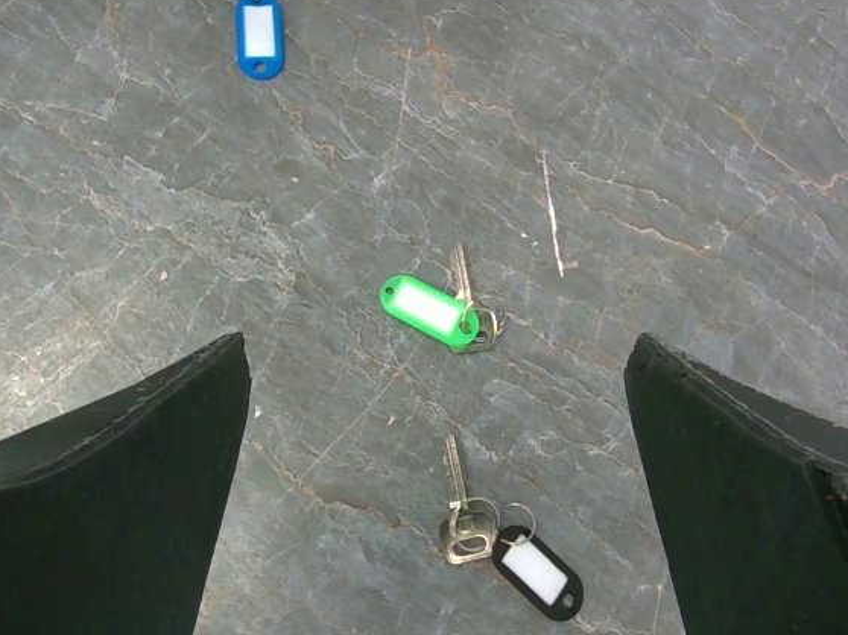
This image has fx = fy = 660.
Q: Should I tell a person facing the camera to turn to their left from the blue-tagged key at pixel <260, 34> to find the green tag at pixel <421, 307>?
1) yes
2) no
A: 1
Q: If the green tag at pixel <421, 307> and the blue-tagged key at pixel <260, 34> swapped places, would the green tag at pixel <421, 307> end up farther right in the picture?
1) no
2) yes
A: 1
Q: A scanner reads this picture one horizontal line at a time, beginning with the bottom line. Which of the green tag at pixel <421, 307> or the black-tagged key at pixel <538, 573> does it reach first?
1) the black-tagged key
2) the green tag
A: 1
